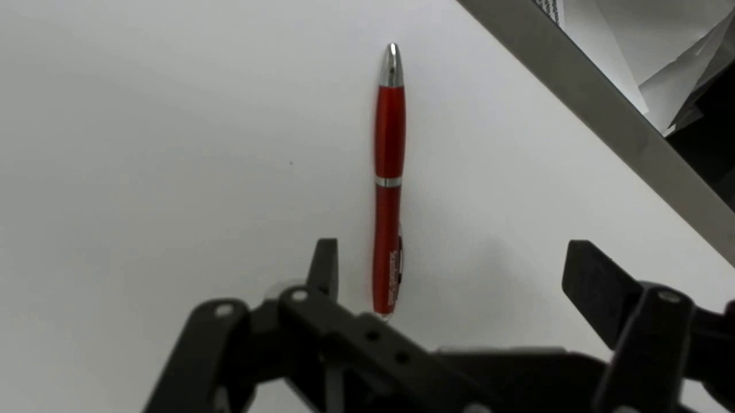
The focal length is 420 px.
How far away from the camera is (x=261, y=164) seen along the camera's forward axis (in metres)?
0.179

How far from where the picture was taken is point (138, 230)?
0.185m

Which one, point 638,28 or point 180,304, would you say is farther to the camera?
point 638,28

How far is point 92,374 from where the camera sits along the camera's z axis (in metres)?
0.216

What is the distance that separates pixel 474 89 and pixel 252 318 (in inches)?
5.03

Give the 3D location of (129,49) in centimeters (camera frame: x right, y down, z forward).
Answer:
(-8.8, -5.8, 15.3)

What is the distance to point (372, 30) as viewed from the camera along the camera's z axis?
0.162m

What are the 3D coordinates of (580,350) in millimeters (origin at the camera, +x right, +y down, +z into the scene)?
(130, 88, 261)

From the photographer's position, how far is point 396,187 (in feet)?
0.604

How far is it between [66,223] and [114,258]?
2.4 centimetres

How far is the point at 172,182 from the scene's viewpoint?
17.8 centimetres

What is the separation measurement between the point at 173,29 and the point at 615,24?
0.309 m

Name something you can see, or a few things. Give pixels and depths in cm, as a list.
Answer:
- red pen (390, 143): 17.4 cm

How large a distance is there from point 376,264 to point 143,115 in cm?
11.7

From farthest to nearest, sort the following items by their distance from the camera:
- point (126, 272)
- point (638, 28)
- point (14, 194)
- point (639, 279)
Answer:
point (638, 28) > point (639, 279) > point (126, 272) > point (14, 194)

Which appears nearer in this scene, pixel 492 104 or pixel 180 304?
pixel 492 104

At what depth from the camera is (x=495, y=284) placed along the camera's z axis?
0.750ft

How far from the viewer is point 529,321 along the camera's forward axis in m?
0.245
